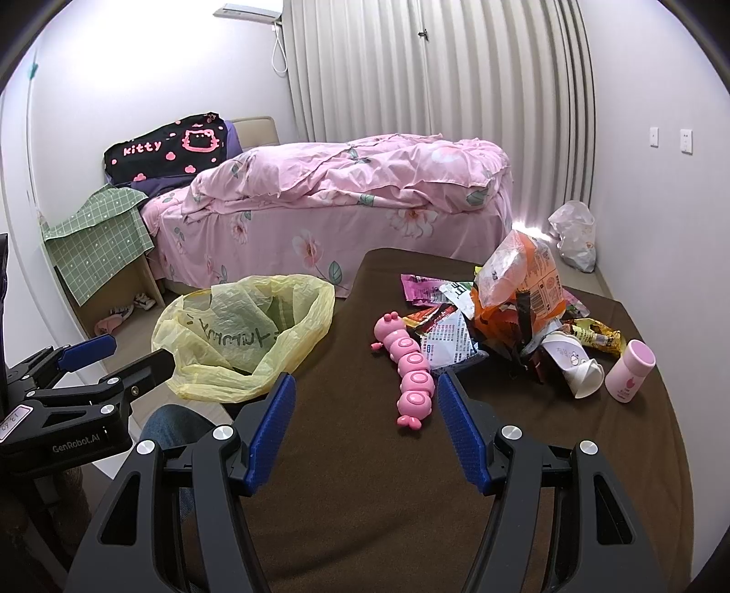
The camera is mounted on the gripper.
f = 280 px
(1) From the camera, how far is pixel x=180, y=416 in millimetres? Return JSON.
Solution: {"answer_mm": 316}
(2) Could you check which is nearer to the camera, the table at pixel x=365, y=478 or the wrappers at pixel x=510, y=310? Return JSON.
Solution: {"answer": "table"}
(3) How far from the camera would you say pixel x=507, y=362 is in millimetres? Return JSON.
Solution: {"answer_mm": 305}
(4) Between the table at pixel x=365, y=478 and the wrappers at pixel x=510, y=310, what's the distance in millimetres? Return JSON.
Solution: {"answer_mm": 213}
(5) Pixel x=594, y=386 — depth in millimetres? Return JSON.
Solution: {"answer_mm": 241}
